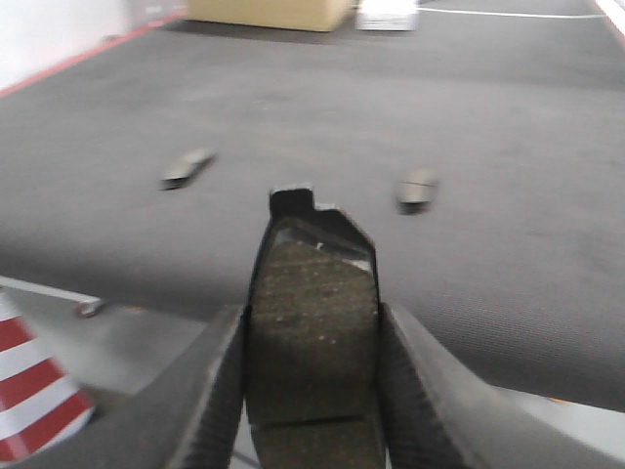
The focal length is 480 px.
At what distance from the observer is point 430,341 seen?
100 millimetres

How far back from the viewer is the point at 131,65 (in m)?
1.11

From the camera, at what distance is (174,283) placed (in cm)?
53.6

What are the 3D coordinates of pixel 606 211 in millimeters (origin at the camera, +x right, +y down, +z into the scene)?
(367, -9, 603)

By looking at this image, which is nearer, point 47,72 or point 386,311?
point 386,311

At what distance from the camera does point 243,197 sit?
25.36 inches

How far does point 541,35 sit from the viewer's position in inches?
50.10

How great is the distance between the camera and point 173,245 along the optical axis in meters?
0.57

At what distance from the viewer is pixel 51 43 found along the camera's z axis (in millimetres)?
1142

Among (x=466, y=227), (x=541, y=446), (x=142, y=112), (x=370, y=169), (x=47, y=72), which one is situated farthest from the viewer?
(x=47, y=72)

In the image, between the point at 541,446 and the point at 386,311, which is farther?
the point at 386,311

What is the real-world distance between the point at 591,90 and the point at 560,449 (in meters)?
1.06

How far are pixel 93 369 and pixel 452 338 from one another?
4.230ft

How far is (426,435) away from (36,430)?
3.786ft

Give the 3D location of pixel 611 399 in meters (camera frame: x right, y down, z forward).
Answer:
(0.266, 0.160, 0.428)

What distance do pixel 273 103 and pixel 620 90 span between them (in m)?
0.68

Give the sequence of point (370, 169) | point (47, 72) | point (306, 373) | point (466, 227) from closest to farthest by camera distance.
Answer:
point (306, 373) < point (466, 227) < point (370, 169) < point (47, 72)

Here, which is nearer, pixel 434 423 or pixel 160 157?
pixel 434 423

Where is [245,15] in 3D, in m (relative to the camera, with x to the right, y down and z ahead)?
(-0.185, -0.580, 1.378)

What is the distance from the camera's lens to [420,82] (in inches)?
39.52

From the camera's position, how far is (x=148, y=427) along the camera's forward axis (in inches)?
2.78

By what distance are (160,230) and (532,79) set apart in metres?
0.82

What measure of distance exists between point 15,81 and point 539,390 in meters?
1.15
